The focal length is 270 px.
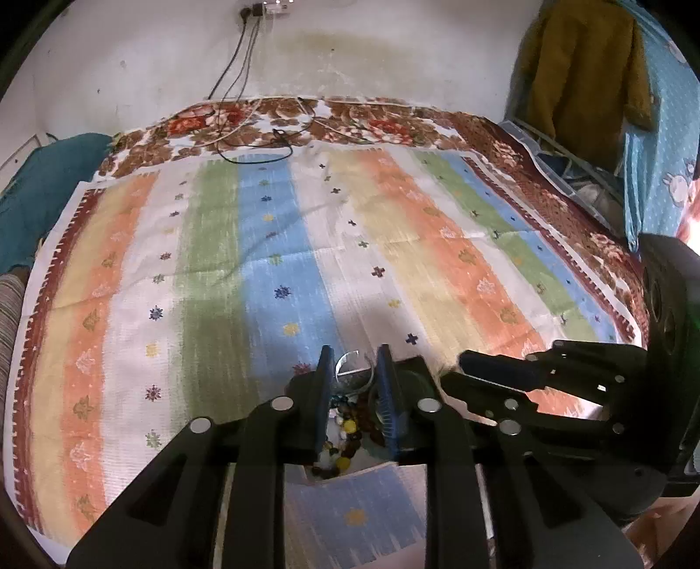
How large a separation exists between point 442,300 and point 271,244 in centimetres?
27.8

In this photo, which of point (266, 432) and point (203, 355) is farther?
point (203, 355)

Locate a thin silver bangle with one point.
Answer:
(344, 357)

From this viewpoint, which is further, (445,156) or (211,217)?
(445,156)

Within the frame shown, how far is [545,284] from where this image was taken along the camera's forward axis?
0.465m

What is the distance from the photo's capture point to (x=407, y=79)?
0.815 meters

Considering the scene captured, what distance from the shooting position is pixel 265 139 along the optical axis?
0.657 metres

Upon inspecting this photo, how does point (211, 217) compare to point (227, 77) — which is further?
point (227, 77)

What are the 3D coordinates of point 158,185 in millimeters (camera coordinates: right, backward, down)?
(-460, -472, -242)

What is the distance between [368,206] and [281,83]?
65.1 centimetres

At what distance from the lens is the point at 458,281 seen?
424 millimetres

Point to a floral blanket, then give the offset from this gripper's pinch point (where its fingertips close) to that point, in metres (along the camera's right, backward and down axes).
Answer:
(376, 125), offset (0.075, -0.655, -0.585)

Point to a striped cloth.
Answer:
[271, 245]

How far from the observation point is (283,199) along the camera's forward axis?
0.491 m

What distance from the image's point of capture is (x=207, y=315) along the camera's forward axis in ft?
1.025

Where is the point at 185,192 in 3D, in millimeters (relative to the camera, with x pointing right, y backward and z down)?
(-361, -465, -204)

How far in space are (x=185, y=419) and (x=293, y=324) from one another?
7.03 inches

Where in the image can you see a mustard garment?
(578,66)

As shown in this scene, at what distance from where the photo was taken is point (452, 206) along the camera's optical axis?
582 millimetres

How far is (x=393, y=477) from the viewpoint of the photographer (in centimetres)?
22.3

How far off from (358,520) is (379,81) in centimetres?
118.6
